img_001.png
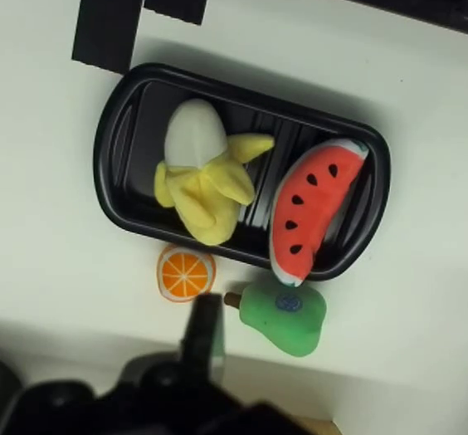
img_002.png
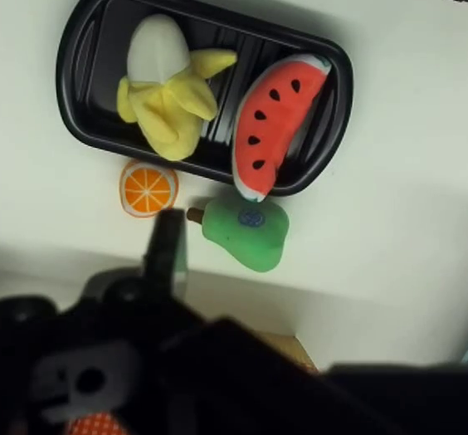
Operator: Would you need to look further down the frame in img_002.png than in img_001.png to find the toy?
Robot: no
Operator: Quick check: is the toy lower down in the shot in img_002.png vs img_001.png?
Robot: no
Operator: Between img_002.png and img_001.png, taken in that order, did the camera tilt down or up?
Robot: up
